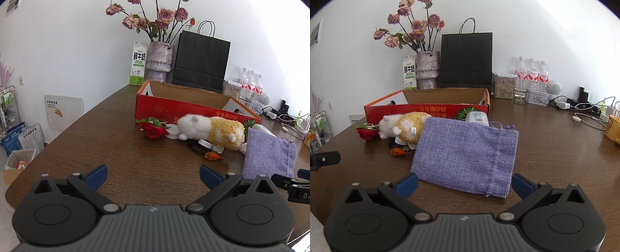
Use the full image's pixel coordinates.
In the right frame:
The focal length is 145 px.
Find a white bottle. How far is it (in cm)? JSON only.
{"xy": [477, 117], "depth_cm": 24.4}
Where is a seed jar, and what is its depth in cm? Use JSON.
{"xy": [502, 86], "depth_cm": 64.8}
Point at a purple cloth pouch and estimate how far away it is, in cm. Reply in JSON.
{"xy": [467, 153], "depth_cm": 19.9}
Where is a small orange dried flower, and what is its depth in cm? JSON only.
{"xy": [398, 151], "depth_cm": 25.0}
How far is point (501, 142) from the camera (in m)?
0.187
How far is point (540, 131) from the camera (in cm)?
35.9
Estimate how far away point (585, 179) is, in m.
0.188
